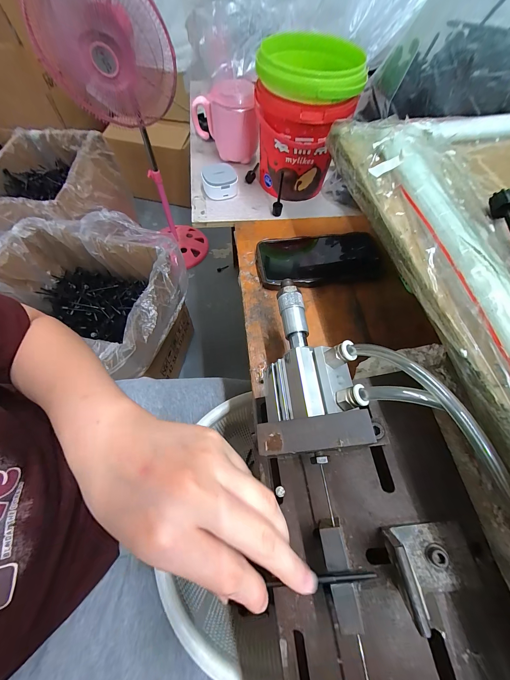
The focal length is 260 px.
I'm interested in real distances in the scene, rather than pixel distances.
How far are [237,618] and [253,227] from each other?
580 mm

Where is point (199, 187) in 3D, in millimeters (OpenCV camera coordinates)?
(-93, -256, 429)

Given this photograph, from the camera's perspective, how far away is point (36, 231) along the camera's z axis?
0.73 metres

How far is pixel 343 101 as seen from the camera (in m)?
0.31

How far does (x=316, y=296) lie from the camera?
1.072 feet

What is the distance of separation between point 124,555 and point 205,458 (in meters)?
0.31

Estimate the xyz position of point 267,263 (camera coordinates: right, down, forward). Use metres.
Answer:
(0.026, -0.158, 0.526)

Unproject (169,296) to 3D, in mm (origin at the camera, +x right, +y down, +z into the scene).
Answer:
(-224, -114, 674)

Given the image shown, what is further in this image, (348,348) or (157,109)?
(157,109)

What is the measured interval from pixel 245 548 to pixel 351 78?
44.4 centimetres

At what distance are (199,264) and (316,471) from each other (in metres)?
1.20

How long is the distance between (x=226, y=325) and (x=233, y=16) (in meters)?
0.89

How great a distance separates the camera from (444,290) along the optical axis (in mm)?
164

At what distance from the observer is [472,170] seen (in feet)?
0.76

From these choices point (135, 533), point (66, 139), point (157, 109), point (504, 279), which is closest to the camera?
point (135, 533)

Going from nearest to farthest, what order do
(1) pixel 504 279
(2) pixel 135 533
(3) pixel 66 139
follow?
(2) pixel 135 533, (1) pixel 504 279, (3) pixel 66 139

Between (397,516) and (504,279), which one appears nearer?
(504,279)

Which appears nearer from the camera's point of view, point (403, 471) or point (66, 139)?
point (403, 471)

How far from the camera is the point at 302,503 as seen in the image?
20.3 centimetres

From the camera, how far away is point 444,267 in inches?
6.62

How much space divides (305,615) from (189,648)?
0.824 ft

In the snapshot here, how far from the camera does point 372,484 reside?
0.640ft

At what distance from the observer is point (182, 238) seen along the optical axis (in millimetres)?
1328
